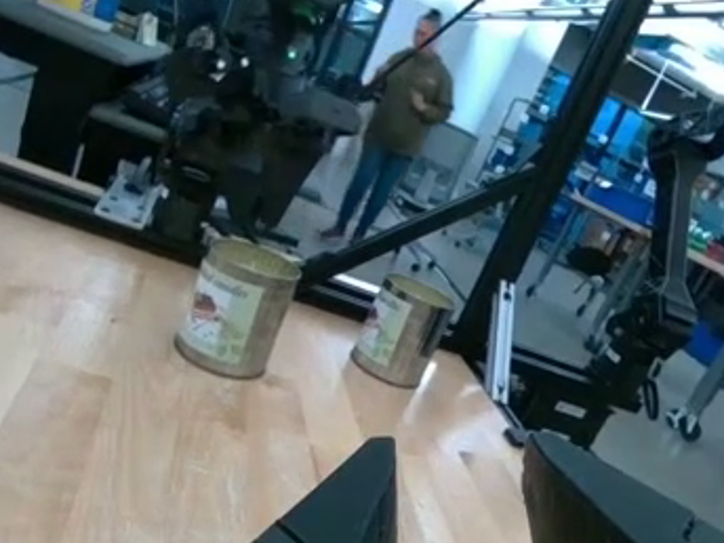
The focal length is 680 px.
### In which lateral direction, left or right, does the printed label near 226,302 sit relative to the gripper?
Left

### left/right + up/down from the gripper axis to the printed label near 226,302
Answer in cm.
Left 13.6cm, down 9.2cm

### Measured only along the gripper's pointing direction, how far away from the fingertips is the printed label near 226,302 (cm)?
Approx. 39.4cm

